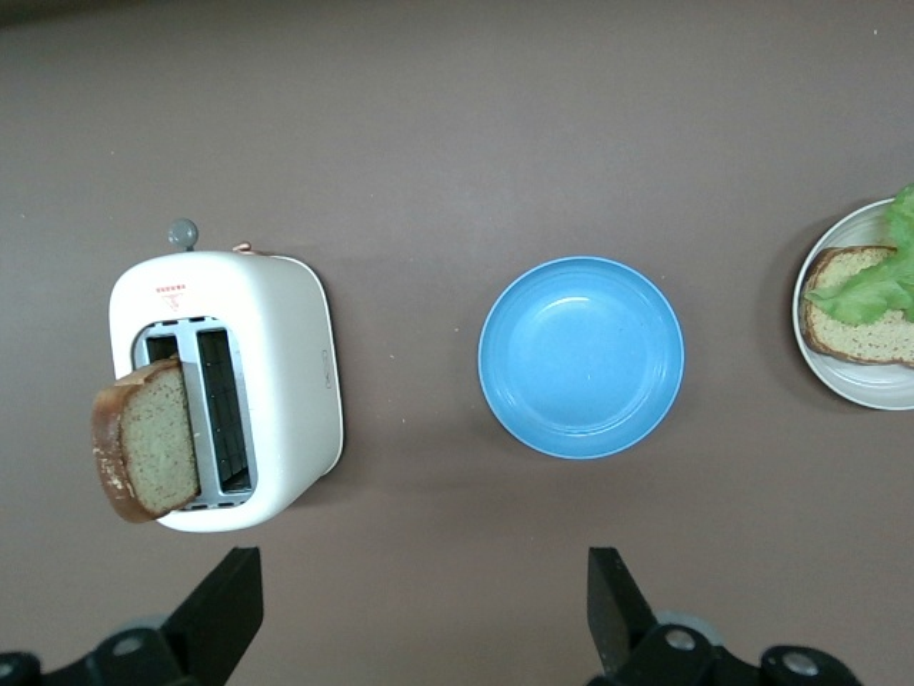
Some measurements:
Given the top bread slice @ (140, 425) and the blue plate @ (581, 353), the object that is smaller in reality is the top bread slice.
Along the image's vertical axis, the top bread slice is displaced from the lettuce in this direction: down.
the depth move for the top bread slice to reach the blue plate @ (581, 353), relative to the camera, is farther
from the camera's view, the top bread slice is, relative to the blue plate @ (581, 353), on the left.
